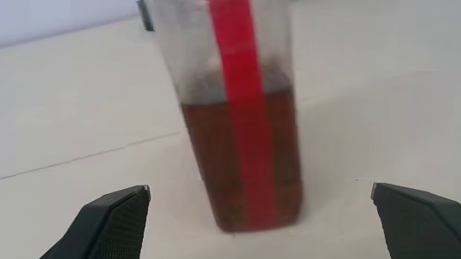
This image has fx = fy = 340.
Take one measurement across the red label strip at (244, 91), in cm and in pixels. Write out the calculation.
Actual size ≈ 1.3 cm
Edge pixels: (227, 95), (262, 89)
Size in the image = √((262 - 227)² + (95 - 89)²) = 36 px
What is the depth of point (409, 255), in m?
0.08
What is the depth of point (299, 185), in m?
0.15
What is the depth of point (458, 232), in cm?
6.6
